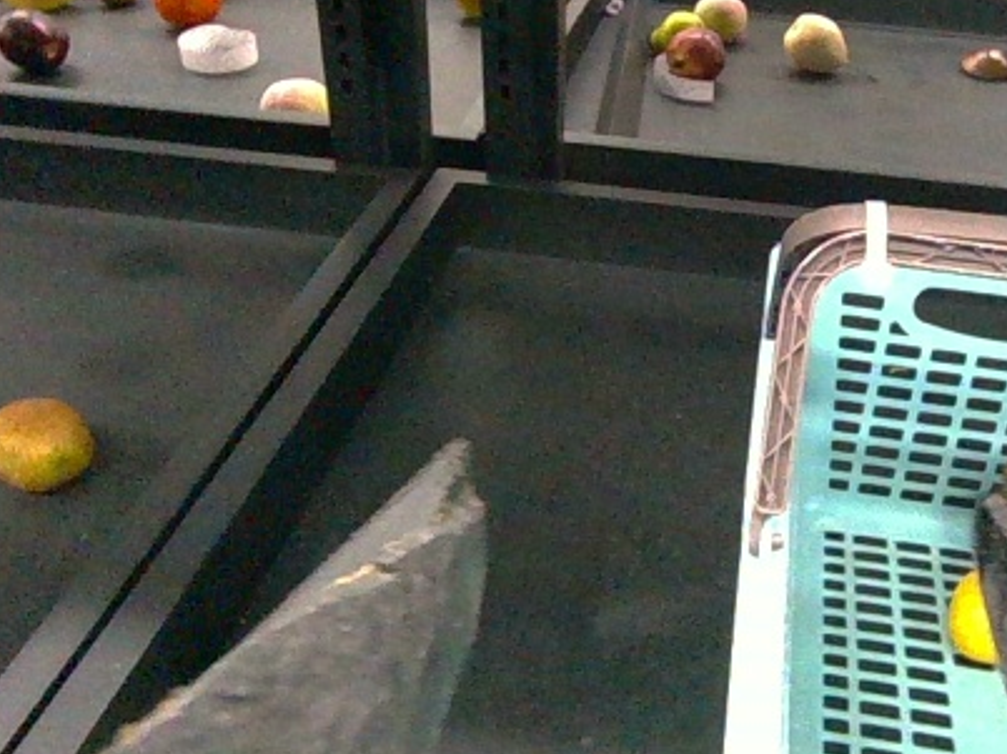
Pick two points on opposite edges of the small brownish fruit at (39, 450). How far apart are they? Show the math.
True size ≈ 6.7 cm
Edge pixels: (15, 402), (59, 490)
Size in pixels = √((59 - 15)² + (490 - 402)²) = 98 px
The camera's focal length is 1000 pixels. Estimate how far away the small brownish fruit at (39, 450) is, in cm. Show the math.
Depth = focal length × true size / size in pixels = 1000 × 6.7 / 98 = 68.4 cm
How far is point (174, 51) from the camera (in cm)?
139.5
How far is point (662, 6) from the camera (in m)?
1.684
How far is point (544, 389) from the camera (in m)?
0.762
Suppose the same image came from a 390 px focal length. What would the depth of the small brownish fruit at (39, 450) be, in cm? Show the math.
Depth = focal length × true size / size in pixels = 390 × 6.7 / 98 = 26.7 cm
